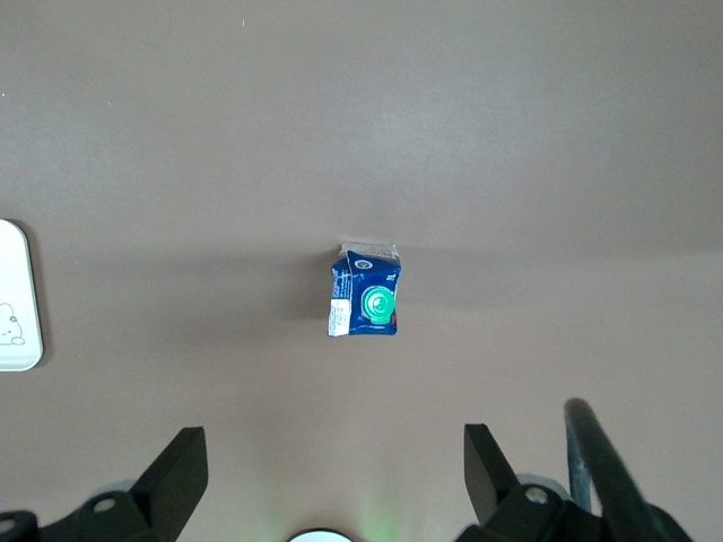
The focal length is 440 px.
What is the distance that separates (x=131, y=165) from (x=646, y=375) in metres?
0.799

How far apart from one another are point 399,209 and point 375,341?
0.634ft

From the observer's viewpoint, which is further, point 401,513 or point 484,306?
point 401,513

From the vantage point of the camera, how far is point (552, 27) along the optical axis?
552 mm

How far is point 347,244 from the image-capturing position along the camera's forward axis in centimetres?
60.6

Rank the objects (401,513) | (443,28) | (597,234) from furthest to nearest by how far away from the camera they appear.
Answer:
(401,513) > (597,234) > (443,28)

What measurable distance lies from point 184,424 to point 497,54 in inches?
26.99

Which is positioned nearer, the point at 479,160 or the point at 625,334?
the point at 479,160

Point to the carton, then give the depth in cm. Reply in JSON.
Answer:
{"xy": [364, 299], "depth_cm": 41.7}

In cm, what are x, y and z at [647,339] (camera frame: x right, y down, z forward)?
(42.0, 9.8, 64.0)

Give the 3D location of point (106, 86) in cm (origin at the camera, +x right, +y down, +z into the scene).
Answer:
(-33.4, -24.2, 56.3)

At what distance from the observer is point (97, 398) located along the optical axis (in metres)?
0.652

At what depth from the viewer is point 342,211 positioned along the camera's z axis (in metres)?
0.598

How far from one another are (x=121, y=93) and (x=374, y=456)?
2.056 feet

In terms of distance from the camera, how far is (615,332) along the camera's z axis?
637mm

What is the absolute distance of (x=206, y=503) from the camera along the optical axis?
0.690 metres

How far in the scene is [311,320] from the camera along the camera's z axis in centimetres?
63.0

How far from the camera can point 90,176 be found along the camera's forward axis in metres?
0.586
